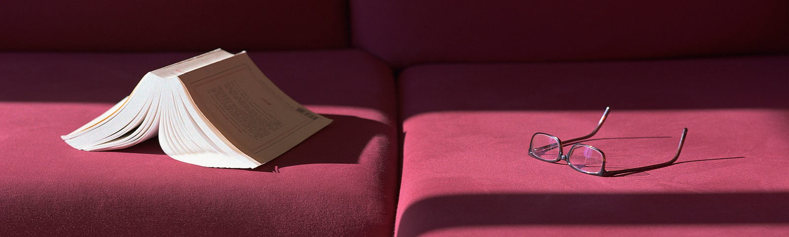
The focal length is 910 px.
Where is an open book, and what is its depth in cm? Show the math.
Pixel: (203, 115)
Endpoints: (61, 137), (329, 120)
Size in the image = √((329 − 61)² + (137 − 120)²) = 269 px
Actual size ≈ 33.7 cm
Depth = focal length × actual size / size in the image = 910 × 33.7 / 269 = 114.0 cm
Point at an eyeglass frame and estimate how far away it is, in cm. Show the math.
Pixel: (603, 154)
Endpoints: (528, 148), (678, 157)
Size in the image = √((678 − 528)² + (157 − 148)²) = 150 px
Actual size ≈ 17.9 cm
Depth = focal length × actual size / size in the image = 910 × 17.9 / 150 = 108.6 cm
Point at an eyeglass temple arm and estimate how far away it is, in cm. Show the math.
Pixel: (653, 165)
Endpoints: (606, 176), (684, 143)
Size in the image = √((684 − 606)² + (176 − 143)²) = 85 px
Actual size ≈ 10.5 cm
Depth = focal length × actual size / size in the image = 910 × 10.5 / 85 = 112.4 cm
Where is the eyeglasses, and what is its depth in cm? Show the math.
Pixel: (586, 153)
Endpoints: (528, 148), (675, 160)
Size in the image = √((675 − 528)² + (160 − 148)²) = 147 px
Actual size ≈ 18.1 cm
Depth = focal length × actual size / size in the image = 910 × 18.1 / 147 = 112.0 cm
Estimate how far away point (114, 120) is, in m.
1.146
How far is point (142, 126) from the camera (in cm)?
113.6
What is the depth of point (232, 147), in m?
1.091
